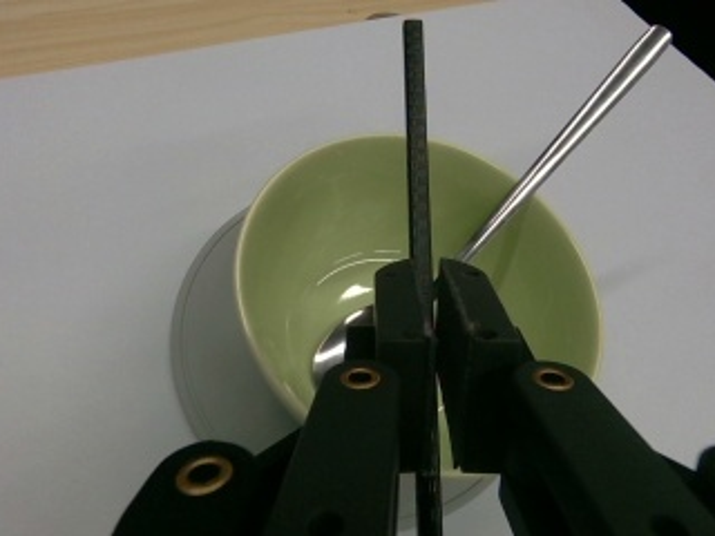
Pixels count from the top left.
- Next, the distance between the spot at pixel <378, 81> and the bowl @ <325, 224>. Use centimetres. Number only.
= 15.6
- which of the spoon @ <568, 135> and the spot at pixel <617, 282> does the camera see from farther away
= spot at pixel <617, 282>
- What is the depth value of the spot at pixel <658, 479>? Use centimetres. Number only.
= 5.1
